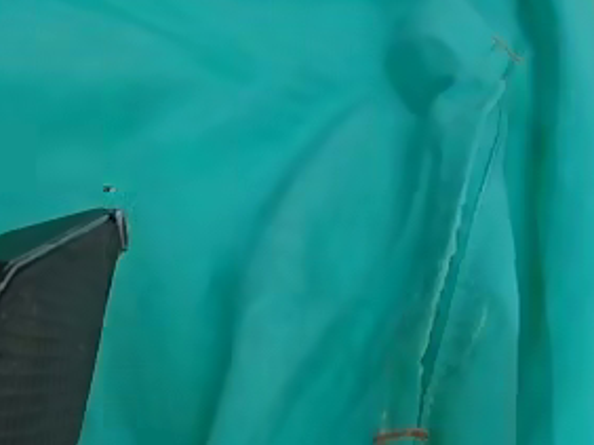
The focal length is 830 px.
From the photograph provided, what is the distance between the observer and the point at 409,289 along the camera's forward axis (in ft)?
0.553

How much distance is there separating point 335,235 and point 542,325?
0.049 metres

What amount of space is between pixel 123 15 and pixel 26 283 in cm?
17.0

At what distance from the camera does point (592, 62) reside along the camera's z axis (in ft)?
0.697

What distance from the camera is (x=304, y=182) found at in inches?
7.73

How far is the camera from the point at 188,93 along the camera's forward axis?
21.8 cm

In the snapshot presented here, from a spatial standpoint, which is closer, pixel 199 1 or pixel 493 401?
pixel 493 401

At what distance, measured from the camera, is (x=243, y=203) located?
192 mm

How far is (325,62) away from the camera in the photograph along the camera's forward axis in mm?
231

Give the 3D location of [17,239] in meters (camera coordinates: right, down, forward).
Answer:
(-0.029, 0.002, 0.088)

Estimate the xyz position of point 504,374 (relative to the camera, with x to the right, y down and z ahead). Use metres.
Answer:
(0.039, 0.028, 0.154)

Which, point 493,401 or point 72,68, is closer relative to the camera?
point 493,401

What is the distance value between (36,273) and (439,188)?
0.122 metres

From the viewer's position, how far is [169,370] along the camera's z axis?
15.9 centimetres

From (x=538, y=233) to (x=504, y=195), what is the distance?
0.014m

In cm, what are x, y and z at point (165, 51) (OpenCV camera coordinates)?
(-3.6, -4.7, 22.7)

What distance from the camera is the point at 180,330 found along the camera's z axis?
6.49 inches

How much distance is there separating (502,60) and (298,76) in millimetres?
57

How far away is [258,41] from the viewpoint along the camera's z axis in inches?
9.30

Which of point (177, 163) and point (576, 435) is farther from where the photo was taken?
point (177, 163)

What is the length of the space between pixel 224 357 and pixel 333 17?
12.3 centimetres
